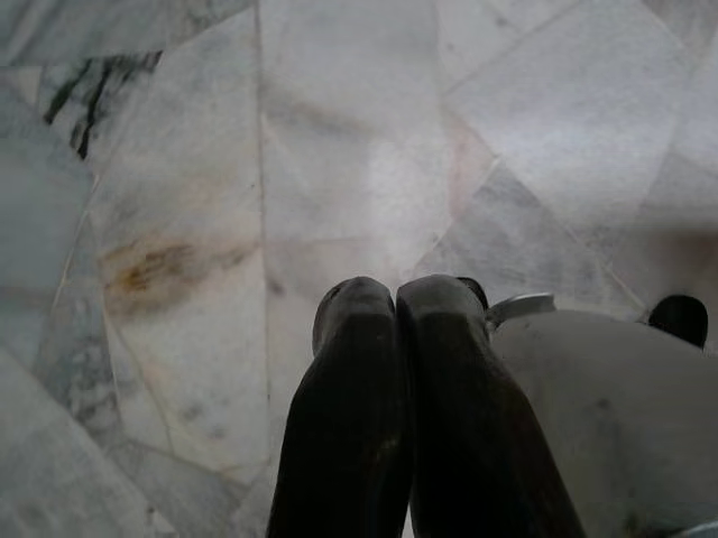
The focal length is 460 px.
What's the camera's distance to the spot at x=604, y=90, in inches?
24.8

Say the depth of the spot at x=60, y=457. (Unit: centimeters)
71.7

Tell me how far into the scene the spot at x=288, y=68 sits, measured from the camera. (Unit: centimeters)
67.4

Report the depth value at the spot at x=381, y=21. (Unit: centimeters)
66.1

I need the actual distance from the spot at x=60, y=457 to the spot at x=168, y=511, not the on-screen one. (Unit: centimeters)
19.5

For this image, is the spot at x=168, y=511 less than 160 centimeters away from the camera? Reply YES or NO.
YES

